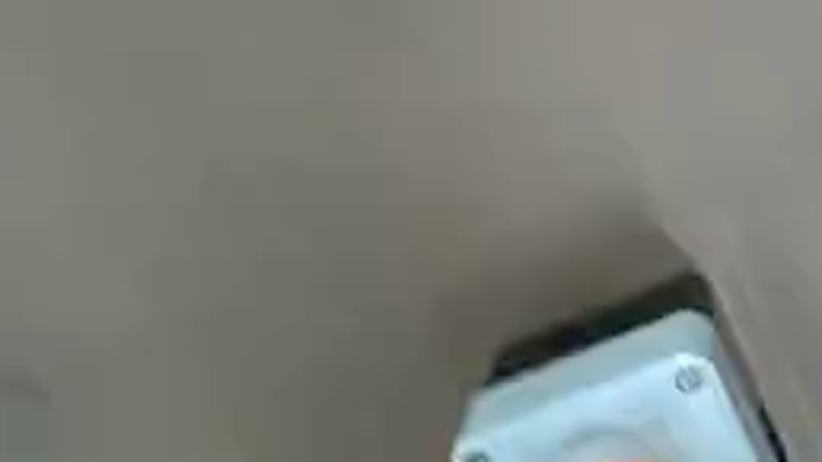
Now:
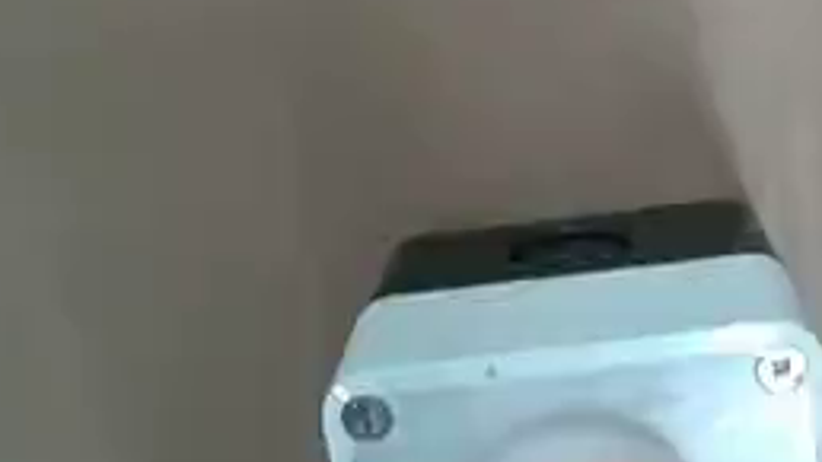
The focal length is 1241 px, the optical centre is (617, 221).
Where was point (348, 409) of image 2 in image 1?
[466, 459]
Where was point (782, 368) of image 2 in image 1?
[691, 377]
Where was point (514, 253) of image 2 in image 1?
[555, 344]
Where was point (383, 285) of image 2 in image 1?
[482, 383]
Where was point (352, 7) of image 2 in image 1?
[426, 222]
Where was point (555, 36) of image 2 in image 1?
[549, 206]
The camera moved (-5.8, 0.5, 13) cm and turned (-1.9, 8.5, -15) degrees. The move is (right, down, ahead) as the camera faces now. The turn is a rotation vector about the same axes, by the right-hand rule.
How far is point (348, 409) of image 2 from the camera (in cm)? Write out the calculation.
In image 1: (466, 459)
Lens distortion: small
With the camera's turn undone = (466, 459) rotated by (1.9, -8.5, 15) degrees = (224, 351)
Disparity in x = 224 - 348 = -124 px
Pixels from centre = 224 - 617 = -393 px
Depth = (focal length · move right - pixels from centre · move ahead) / disparity = (1241 · (-5.8) - (-393) · 13) / (-124) = (-7197.8 - (-5109)) / (-124) = -2088.8 / (-124) = 16.8 cm
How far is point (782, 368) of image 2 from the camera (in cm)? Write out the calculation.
In image 1: (691, 377)
Lens distortion: small
With the camera's turn undone = (691, 377) rotated by (1.9, -8.5, 15) degrees = (471, 326)
Disparity in x = 471 - 782 = -311 px
Pixels from centre = 471 - 617 = -146 px
Depth = (focal length · move right - pixels from centre · move ahead) / disparity = (1241 · (-5.8) - (-146) · 13) / (-311) = (-7197.8 - (-1898)) / (-311) = -5299.8 / (-311) = 17.0 cm
